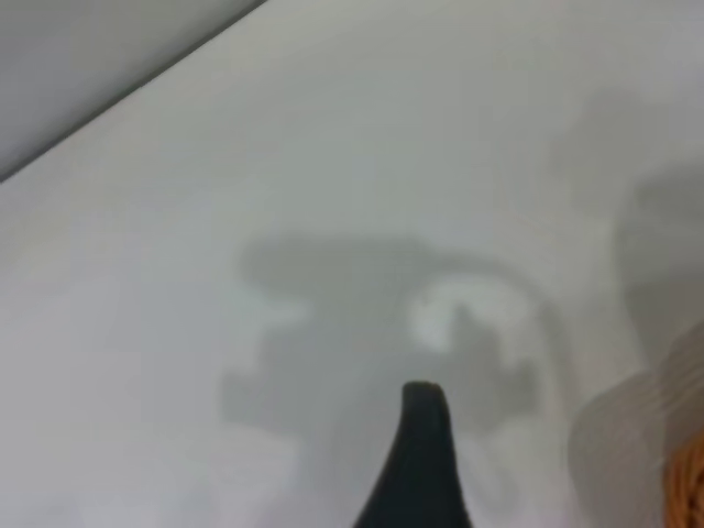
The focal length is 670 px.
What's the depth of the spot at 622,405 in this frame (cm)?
It's roughly 36.1 cm from the lens.
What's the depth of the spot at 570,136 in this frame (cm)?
It's roughly 37.6 cm from the lens.
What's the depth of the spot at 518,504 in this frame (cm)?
It's roughly 35.8 cm from the lens.
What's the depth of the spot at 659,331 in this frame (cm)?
It's roughly 36.5 cm from the lens.
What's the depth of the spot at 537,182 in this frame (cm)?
It's roughly 37.4 cm from the lens.
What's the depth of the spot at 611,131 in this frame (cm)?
It's roughly 37.6 cm from the lens.
